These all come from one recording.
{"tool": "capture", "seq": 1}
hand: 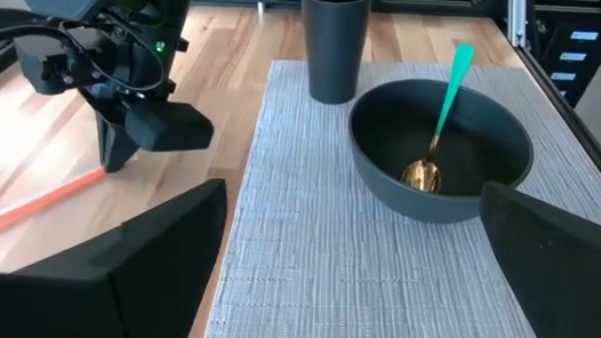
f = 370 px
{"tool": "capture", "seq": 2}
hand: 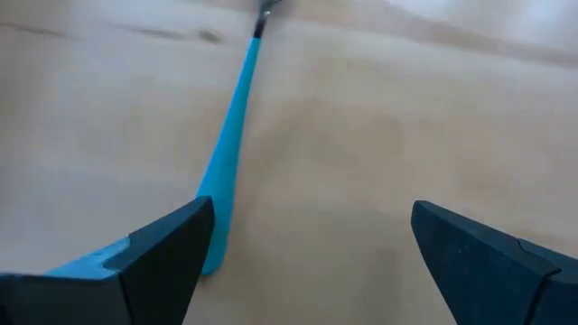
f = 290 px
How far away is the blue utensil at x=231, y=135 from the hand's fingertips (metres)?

0.046 metres.

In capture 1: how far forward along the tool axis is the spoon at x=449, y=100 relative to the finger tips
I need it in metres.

0.237 metres.

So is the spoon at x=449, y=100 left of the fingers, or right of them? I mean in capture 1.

Right.

